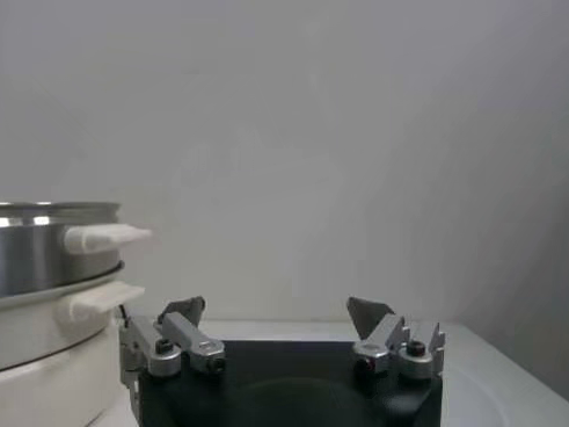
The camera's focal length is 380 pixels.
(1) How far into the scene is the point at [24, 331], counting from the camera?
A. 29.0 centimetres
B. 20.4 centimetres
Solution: A
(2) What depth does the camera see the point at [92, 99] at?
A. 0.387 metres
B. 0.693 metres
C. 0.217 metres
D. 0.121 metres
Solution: B
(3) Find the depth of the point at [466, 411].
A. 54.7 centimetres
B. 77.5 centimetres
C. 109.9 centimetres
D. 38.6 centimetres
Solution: D
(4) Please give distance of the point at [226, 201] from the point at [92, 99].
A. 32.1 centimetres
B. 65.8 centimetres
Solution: A
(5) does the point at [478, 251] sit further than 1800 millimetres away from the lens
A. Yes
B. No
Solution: B
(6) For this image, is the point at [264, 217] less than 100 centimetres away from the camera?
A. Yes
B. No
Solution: A
